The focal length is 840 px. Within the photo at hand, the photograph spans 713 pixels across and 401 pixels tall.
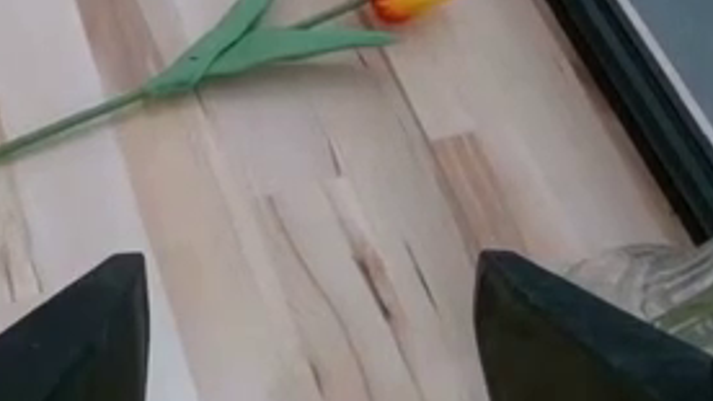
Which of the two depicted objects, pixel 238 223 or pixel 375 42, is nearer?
pixel 238 223

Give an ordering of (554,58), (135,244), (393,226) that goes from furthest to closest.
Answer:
(554,58)
(393,226)
(135,244)

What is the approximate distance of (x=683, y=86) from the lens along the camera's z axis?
1.348 feet

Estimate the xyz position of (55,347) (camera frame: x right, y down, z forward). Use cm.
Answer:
(-2.8, 1.4, 7.4)

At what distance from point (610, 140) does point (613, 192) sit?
27 millimetres

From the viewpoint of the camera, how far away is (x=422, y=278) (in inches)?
13.66

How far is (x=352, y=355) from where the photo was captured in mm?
325

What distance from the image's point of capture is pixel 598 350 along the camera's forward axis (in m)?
0.08

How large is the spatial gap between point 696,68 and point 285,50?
1476 millimetres

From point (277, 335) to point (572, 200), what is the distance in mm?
147

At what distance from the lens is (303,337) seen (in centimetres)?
32.2

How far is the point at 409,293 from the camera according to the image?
0.34 metres

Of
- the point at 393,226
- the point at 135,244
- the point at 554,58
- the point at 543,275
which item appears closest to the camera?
the point at 543,275

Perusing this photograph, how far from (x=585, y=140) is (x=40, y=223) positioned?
24.4 centimetres

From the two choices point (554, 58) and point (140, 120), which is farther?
point (554, 58)

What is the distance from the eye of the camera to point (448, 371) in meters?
0.33

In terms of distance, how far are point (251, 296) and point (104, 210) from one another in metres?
0.07

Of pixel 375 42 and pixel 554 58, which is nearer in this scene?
pixel 375 42

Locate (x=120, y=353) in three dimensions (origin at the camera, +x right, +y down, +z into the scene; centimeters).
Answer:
(-2.4, 1.6, 8.5)

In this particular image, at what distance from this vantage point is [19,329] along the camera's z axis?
0.256 ft

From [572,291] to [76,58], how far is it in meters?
0.30

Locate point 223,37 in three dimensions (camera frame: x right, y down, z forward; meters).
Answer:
(-0.058, -0.071, 0.357)

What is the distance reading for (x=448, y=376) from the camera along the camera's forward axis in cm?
33.2
